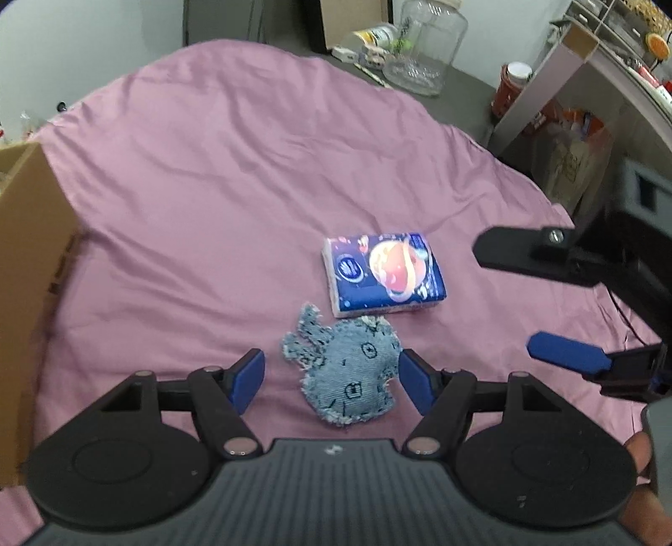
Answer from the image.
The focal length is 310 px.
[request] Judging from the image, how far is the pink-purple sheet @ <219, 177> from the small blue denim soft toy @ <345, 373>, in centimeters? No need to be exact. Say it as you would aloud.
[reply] eighteen centimetres
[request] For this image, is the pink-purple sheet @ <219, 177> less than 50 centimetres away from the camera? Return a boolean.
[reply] true
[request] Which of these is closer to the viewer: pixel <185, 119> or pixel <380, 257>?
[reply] pixel <380, 257>
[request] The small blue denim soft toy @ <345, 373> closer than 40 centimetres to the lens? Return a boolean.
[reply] true
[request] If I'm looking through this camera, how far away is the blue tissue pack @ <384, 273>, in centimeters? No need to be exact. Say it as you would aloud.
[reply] nineteen centimetres
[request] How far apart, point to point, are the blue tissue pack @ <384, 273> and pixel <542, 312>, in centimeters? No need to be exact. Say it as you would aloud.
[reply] sixteen centimetres
